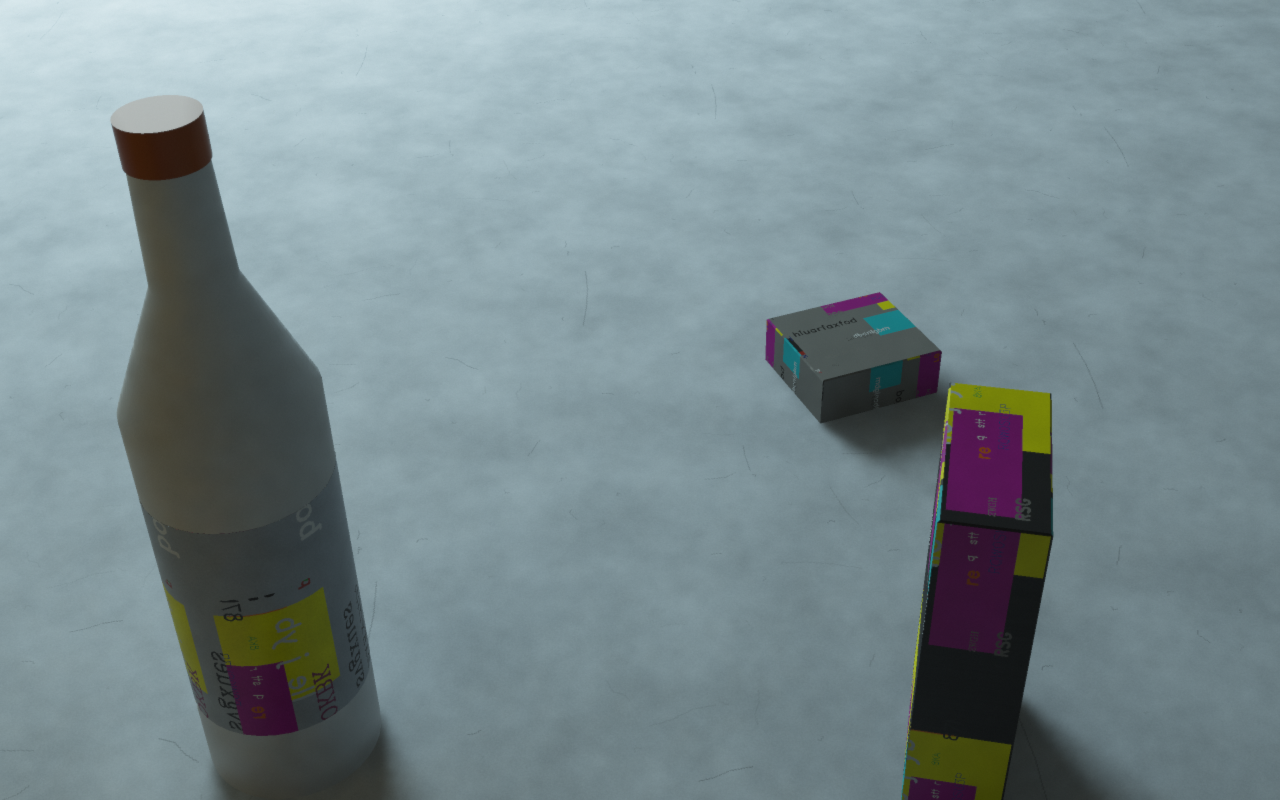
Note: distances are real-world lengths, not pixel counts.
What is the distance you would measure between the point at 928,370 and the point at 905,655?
215 millimetres

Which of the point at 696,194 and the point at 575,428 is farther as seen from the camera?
the point at 696,194

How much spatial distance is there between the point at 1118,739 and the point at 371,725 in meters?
0.330

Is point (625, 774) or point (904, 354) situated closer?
point (625, 774)

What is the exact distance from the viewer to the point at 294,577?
1.872 feet

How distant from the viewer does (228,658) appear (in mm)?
586

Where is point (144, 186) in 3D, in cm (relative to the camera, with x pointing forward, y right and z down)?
(49.1, -16.5, -7.1)

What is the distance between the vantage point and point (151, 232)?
0.501 m

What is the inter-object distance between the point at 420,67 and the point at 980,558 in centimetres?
87.8

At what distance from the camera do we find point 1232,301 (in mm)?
945

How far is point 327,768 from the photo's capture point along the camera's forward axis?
24.91 inches

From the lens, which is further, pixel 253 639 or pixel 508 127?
pixel 508 127

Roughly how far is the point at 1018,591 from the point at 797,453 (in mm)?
295

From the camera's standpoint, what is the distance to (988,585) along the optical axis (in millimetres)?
538

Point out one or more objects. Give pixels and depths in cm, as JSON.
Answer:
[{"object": "bottle", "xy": [238, 483], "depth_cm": 53.6}]

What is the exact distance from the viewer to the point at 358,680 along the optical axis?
0.628 meters

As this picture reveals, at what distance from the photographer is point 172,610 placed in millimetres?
590

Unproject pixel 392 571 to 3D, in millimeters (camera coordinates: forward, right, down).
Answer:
(751, -126, 87)
